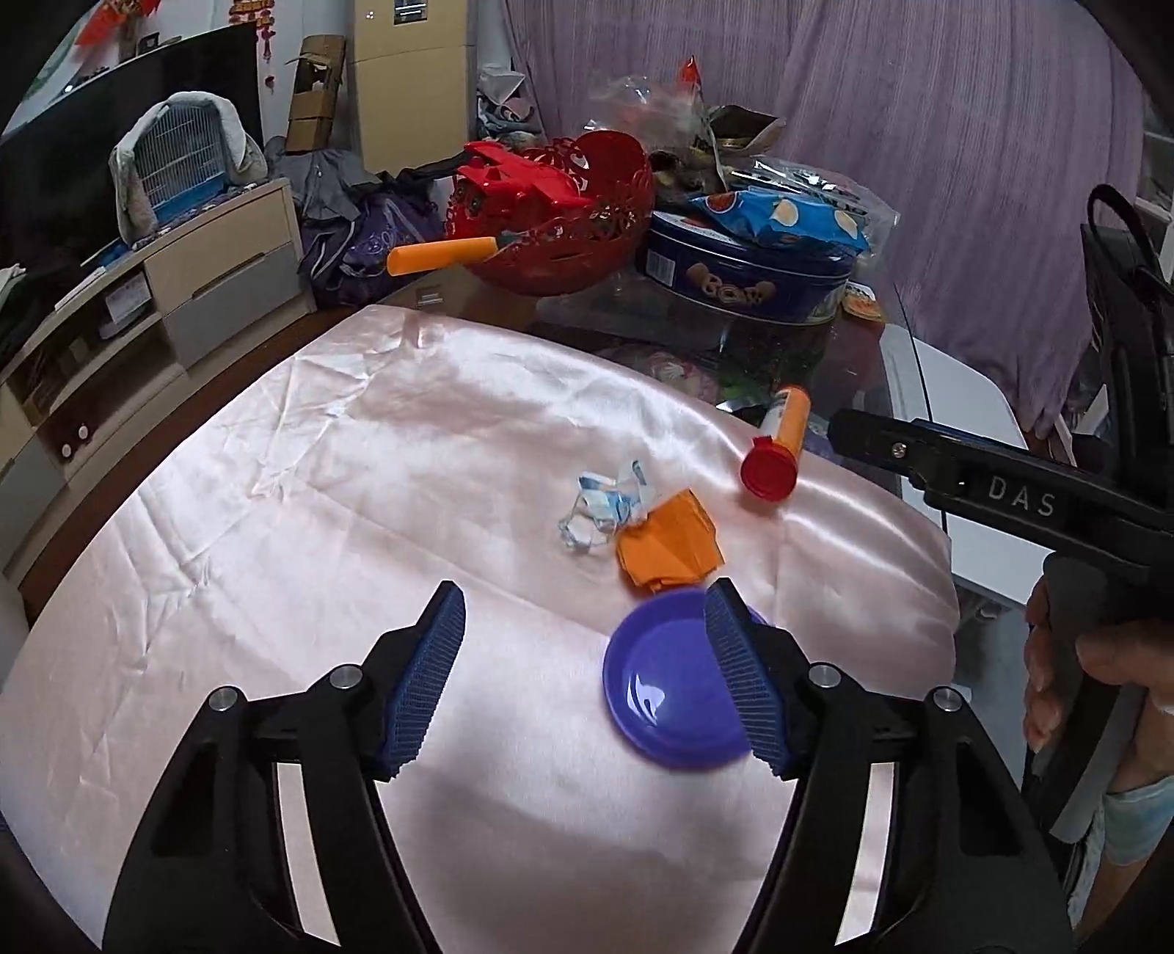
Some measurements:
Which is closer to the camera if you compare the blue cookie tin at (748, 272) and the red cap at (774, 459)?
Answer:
The red cap
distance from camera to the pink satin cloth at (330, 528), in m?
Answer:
0.215m
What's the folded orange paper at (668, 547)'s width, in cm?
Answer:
4.6cm
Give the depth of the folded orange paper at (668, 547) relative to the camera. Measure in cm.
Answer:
20.2cm
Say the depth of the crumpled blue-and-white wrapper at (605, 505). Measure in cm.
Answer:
23.4cm
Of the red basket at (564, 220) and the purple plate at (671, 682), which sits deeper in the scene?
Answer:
The red basket
